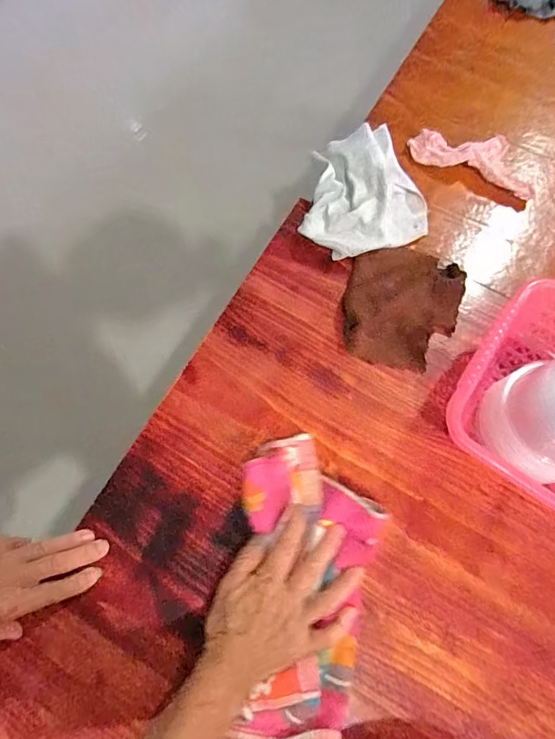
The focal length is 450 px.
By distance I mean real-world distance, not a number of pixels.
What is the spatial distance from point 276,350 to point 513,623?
359mm

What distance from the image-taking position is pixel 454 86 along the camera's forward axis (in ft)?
2.16

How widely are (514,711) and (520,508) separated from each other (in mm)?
180

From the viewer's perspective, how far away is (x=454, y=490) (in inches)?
18.57

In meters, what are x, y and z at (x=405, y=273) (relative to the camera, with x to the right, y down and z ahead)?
(0.150, -0.112, 0.530)

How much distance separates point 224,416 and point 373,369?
0.17m

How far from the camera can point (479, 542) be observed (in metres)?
0.46

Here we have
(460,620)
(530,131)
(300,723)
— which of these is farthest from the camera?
(530,131)

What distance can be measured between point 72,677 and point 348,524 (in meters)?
0.29

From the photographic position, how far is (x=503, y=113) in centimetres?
65.6

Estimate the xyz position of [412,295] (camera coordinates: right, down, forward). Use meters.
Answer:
(0.154, -0.085, 0.518)

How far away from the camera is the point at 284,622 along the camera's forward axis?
0.40 m

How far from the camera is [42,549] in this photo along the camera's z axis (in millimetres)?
406

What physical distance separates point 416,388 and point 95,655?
0.41m

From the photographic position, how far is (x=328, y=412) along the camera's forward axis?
495 millimetres

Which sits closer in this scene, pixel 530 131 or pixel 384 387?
pixel 384 387

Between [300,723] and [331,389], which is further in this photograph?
[331,389]

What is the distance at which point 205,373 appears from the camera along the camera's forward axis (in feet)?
1.65

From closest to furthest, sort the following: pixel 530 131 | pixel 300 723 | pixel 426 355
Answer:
pixel 300 723 < pixel 426 355 < pixel 530 131

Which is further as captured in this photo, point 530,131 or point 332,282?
point 530,131

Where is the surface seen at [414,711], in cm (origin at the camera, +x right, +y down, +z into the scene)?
(12.2, 30.5, 40.3)

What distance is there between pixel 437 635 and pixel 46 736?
35.9cm

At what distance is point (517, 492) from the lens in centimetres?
47.4
